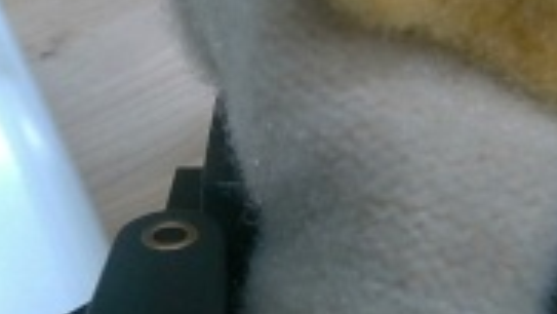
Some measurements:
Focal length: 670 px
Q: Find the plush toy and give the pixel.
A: x=407, y=161
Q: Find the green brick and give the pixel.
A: Not in the image
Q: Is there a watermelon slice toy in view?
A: No
